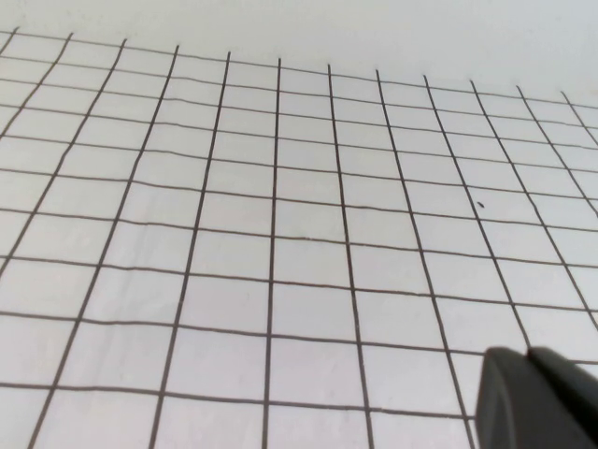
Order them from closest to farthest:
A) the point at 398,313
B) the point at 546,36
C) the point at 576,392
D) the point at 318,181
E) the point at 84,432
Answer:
the point at 576,392 → the point at 84,432 → the point at 398,313 → the point at 318,181 → the point at 546,36

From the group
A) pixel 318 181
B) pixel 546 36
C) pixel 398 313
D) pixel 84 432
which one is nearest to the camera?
pixel 84 432

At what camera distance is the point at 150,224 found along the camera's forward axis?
379 millimetres

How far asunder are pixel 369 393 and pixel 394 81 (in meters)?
0.36

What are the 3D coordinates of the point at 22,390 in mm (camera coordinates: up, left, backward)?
(-78, 131, -277)

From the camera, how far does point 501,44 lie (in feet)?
1.83

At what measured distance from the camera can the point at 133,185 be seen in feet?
1.33

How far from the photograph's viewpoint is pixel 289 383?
0.993ft

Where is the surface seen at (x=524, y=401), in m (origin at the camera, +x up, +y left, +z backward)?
(-0.027, -0.036, -0.089)

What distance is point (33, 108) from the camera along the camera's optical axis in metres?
0.45

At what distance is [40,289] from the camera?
0.33m

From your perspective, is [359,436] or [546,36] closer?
[359,436]

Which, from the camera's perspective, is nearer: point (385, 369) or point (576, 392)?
point (576, 392)

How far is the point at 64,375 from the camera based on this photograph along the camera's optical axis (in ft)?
0.94

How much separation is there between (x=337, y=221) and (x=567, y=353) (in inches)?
6.65

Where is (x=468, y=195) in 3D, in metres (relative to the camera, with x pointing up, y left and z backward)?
(0.028, -0.142, -0.456)

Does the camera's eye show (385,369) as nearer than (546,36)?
Yes

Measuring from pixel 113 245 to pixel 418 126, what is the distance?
0.30m

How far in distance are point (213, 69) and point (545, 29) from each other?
1.051ft

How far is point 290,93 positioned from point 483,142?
18.3 cm

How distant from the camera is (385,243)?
0.40 metres

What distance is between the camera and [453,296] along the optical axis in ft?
1.21

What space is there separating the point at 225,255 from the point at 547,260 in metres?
0.23
